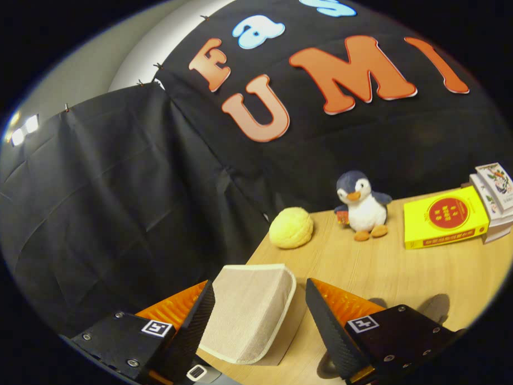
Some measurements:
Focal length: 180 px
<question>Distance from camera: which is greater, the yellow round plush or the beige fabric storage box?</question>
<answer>the yellow round plush</answer>
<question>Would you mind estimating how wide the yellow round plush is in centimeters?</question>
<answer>around 15.2 centimeters</answer>
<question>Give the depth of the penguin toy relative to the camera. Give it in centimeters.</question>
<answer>around 44.2 centimeters</answer>
